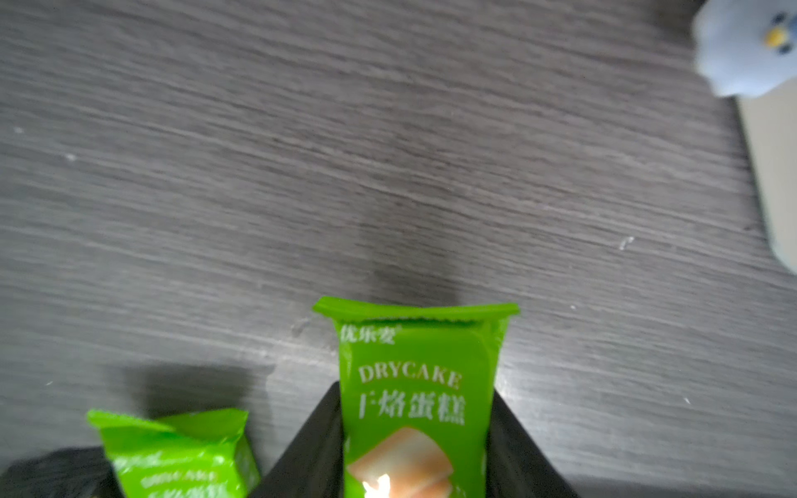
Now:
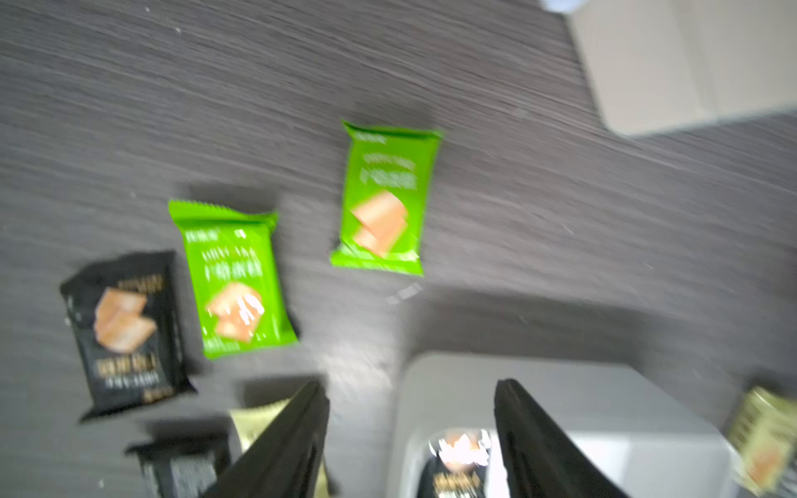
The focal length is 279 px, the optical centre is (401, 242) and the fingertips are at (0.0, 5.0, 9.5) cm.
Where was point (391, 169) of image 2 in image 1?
[415, 389]
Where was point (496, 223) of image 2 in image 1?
[572, 397]
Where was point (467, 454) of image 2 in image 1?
out of view
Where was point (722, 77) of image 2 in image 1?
out of view
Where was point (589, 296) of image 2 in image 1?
[708, 480]
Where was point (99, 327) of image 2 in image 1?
out of view
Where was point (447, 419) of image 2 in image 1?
out of view
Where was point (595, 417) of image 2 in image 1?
out of view
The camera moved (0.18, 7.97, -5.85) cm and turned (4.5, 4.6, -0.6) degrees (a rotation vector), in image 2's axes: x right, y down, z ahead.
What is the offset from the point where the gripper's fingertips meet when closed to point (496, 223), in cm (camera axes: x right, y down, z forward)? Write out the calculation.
In image 1: (572, 397)
Lens distortion: small
With the camera's turn undone = (572, 397) rotated by (-4.5, -4.6, 0.6) degrees = (548, 421)
Disparity in y = 421 - 223 = 198 px
Pixels from centre = 421 - 242 = 179 px
Depth = (focal length * move down - pixels from centre * move ahead) / disparity = (279 * 7.97 - 179 * (-5.85)) / 198 = (2223.63 - (-1047.15)) / 198 = 3270.78 / 198 = 16.5 cm
Right of the camera = (x - centre x) * depth / focal length = (496 - 401) * 16.5 / 279 = 5.6 cm
Down from the camera = (y - centre y) * depth / focal length = (223 - 242) * 16.5 / 279 = -1.1 cm
Offset = (right, down, depth) - fingertips = (5.6, -1.1, 16.5) - (0.0, 5.0, 9.5) = (5.6, -6.1, 7.0) cm
If I closed now, would that point be between the fingertips? no
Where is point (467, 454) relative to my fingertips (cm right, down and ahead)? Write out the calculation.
In image 1: out of view, so can't triangulate
Depth by eye: about 16.0 cm
Right of the camera: about 3.8 cm
Down from the camera: about 11.4 cm
Offset = (right, down, depth) - fingertips = (3.8, 11.4, 16.0) - (0.0, 5.0, 9.5) = (3.8, 6.4, 6.5) cm
If I closed now, would that point be between the fingertips? no
